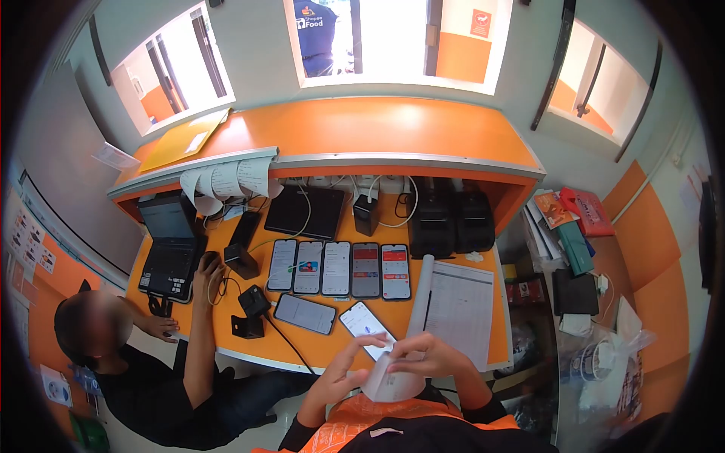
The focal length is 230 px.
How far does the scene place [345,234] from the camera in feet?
2.31

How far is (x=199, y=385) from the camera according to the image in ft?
1.36

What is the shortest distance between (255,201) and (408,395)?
30.71 inches

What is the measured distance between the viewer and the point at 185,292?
59.9cm

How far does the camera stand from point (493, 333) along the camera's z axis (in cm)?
51.9

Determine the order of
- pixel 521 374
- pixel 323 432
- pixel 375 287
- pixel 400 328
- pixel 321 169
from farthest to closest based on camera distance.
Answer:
1. pixel 521 374
2. pixel 375 287
3. pixel 400 328
4. pixel 321 169
5. pixel 323 432

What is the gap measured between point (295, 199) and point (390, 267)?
1.199ft

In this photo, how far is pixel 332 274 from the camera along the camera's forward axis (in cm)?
63.8

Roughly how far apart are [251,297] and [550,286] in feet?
3.13

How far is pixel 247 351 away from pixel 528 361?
1362 mm

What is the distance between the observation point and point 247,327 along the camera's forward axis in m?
0.52

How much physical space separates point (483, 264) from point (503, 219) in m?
0.15

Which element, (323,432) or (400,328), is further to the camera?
(400,328)

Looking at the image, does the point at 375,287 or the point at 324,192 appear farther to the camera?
the point at 324,192

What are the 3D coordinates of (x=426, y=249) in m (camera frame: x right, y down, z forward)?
(0.177, 0.041, 0.631)

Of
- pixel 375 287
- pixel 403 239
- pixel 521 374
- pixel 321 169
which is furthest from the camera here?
pixel 521 374

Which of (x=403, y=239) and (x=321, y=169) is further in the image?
(x=403, y=239)

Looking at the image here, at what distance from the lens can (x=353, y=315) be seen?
1.882 feet

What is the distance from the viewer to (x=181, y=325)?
0.97 m

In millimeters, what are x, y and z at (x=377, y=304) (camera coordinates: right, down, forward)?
(40, 184, 595)

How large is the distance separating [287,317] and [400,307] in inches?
11.93

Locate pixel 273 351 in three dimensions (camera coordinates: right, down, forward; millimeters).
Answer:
(-233, 306, 526)

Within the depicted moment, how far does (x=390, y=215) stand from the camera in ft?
2.44
